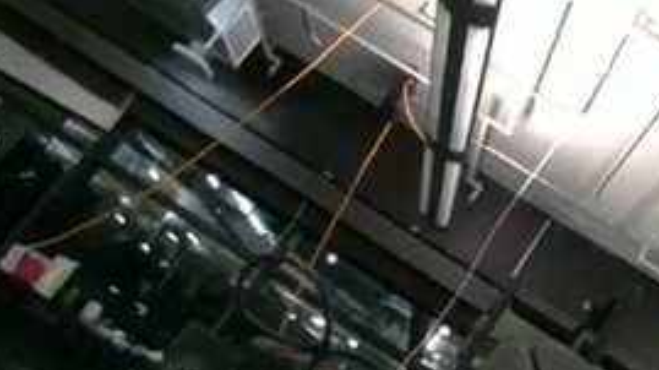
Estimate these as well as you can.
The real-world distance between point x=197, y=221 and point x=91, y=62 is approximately one hundred thirteen centimetres.
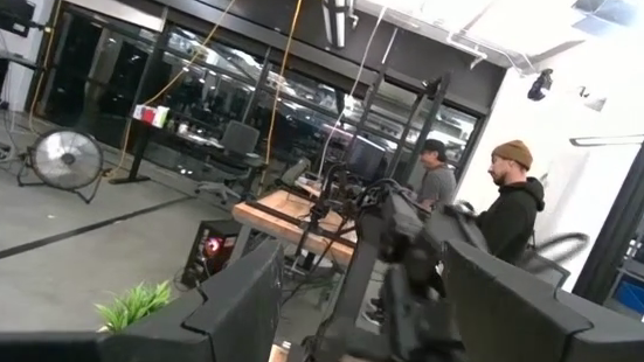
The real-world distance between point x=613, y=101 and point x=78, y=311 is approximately four hundred thirty-four centimetres.
